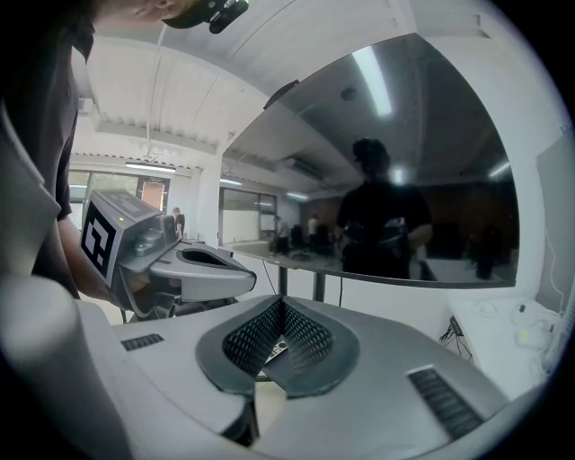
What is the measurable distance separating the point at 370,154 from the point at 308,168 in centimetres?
17.2

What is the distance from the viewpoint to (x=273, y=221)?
47.4 centimetres

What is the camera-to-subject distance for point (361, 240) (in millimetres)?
268

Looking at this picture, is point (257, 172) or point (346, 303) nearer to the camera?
point (257, 172)

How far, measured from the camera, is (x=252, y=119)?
5.815 ft

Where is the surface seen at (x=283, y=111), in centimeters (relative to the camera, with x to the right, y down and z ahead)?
(-0.5, -47.5, 45.7)

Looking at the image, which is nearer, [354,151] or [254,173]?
[354,151]

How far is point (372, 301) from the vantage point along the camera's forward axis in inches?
26.10

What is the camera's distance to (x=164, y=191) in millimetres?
2504

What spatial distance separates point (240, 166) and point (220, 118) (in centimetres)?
189.7

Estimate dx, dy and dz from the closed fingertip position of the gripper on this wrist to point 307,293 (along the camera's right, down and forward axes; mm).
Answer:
(184, 454, 875)

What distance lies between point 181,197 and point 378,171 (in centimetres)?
364.8

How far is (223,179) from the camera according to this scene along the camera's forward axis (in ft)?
2.793

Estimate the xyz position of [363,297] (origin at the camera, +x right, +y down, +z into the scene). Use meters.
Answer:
(0.476, 0.425, 0.702)

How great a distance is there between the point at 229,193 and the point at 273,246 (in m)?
0.488

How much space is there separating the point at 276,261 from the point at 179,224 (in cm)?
301.4

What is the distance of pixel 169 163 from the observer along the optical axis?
7.852ft

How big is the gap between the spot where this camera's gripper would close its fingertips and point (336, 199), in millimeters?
274

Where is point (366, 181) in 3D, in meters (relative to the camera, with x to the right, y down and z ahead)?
(0.178, -0.102, 0.263)

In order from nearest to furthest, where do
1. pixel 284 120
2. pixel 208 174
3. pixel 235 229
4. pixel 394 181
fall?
pixel 394 181 < pixel 284 120 < pixel 235 229 < pixel 208 174

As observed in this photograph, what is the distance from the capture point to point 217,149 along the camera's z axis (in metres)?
2.272

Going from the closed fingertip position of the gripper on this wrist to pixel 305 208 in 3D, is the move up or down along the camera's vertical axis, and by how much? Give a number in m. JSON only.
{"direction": "up", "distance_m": 0.107}

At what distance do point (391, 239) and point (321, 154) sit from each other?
0.276 metres

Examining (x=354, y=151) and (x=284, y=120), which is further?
(x=284, y=120)

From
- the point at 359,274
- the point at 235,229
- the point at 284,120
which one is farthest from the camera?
the point at 235,229

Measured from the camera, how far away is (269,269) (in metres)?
1.193

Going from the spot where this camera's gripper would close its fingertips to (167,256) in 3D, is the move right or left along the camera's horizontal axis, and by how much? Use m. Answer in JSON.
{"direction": "left", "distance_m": 0.111}
